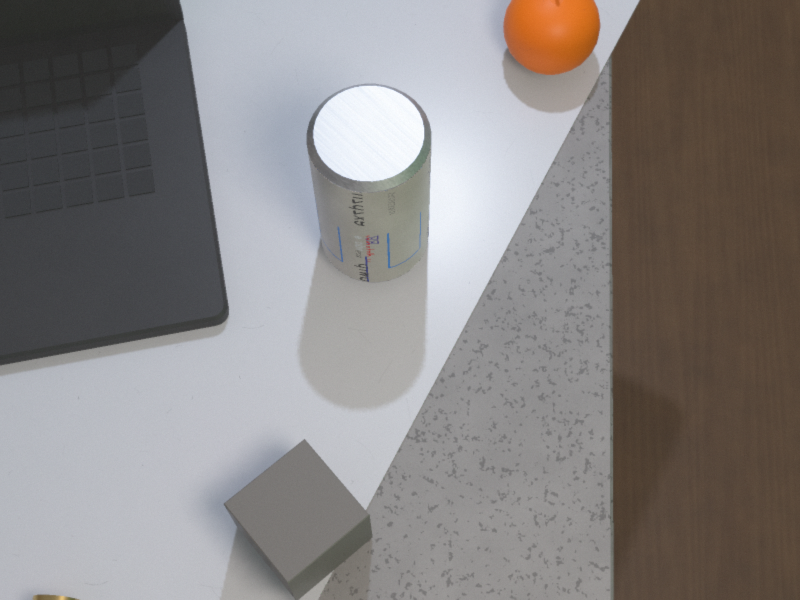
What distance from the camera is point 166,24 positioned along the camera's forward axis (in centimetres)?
79.5

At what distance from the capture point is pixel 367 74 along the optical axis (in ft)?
2.601

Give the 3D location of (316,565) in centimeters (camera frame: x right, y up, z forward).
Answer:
(-4.3, -13.7, 62.5)

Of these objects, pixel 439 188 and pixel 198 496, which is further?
pixel 439 188

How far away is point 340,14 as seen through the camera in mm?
812

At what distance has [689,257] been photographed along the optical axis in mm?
1436

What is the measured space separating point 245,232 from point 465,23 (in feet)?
0.683

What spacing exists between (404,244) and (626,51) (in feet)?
3.114

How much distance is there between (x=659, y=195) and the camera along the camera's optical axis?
1469mm

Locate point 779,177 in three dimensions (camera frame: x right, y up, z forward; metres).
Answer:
(0.463, 0.149, 1.477)

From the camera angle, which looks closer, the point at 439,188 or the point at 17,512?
the point at 17,512

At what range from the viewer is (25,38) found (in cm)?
78.6

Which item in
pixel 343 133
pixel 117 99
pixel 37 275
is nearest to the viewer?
pixel 343 133

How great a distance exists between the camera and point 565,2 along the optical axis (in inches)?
29.36

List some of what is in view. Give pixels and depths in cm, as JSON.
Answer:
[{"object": "can", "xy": [371, 180], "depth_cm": 62.3}]

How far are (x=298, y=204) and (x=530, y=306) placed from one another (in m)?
0.158

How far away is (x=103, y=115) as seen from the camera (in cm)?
76.7

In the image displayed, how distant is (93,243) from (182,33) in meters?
0.158
